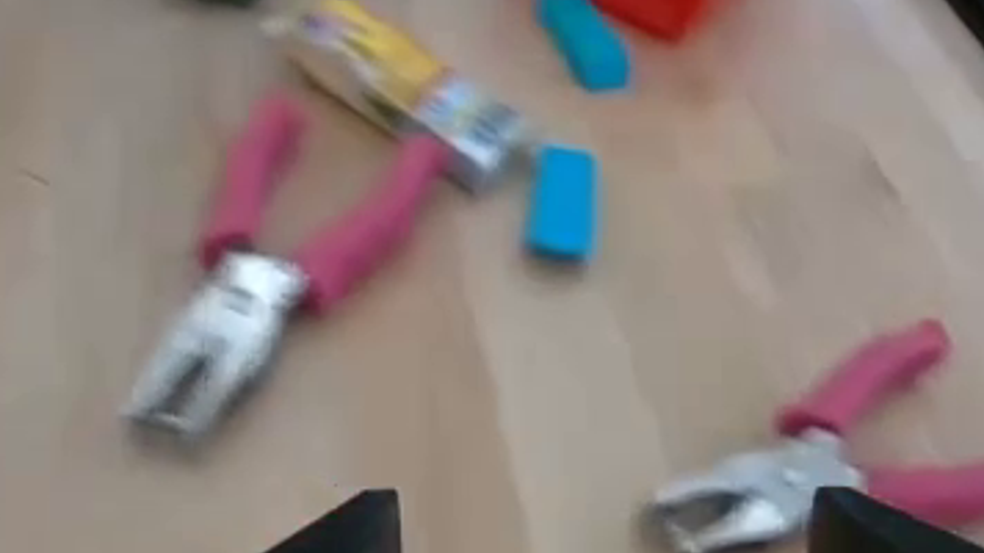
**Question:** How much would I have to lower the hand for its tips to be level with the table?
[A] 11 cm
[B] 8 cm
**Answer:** A

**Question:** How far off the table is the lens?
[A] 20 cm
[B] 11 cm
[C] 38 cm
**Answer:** A

